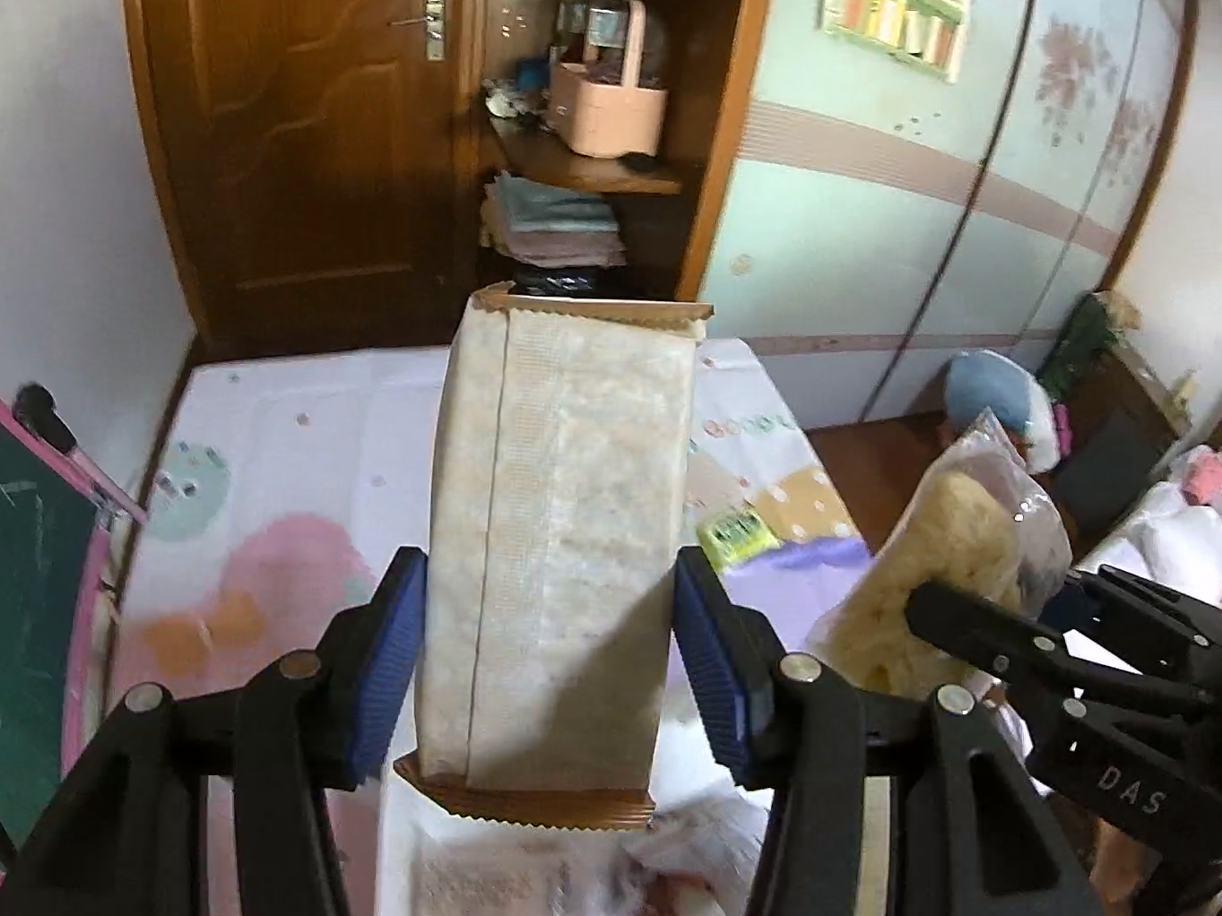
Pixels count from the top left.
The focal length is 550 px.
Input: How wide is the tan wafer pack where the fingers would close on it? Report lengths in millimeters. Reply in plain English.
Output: The width of the tan wafer pack is 51 millimetres.
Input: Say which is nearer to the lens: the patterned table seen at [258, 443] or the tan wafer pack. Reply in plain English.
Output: In the depth comparison of the patterned table and the tan wafer pack, the closer one is the tan wafer pack.
